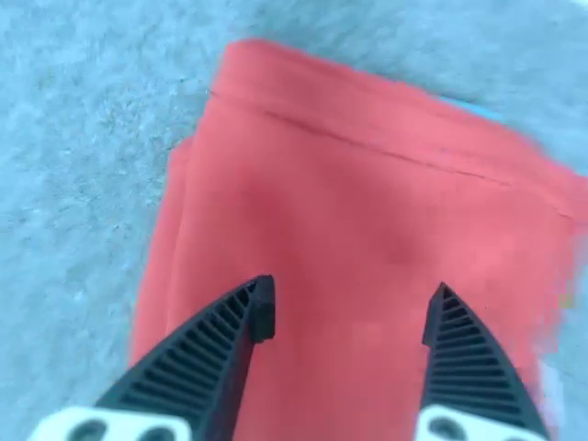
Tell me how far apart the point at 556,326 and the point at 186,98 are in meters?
0.197

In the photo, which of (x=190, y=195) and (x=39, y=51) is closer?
(x=190, y=195)

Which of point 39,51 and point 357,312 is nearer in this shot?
point 357,312

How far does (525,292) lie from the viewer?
17.9 centimetres

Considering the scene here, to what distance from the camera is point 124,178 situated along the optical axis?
0.195m

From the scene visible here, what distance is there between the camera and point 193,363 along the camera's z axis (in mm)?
92

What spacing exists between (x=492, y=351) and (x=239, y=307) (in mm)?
64

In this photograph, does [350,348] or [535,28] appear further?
[535,28]

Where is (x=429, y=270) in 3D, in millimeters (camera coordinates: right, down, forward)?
(54, 21, 178)

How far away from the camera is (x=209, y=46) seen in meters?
0.207

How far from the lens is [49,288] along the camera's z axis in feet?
0.610

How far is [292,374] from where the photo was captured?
165mm

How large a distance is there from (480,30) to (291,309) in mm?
162

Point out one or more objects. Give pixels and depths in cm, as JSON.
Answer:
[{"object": "pale blue strip", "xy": [478, 112], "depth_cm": 19.3}, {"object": "folded red shirt", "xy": [367, 184], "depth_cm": 18.4}]

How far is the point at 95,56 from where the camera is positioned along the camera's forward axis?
0.208 m

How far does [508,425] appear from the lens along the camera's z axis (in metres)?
0.075

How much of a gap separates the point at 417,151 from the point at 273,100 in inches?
2.72

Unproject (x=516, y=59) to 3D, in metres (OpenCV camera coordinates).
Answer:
(0.103, -0.078, 0.201)
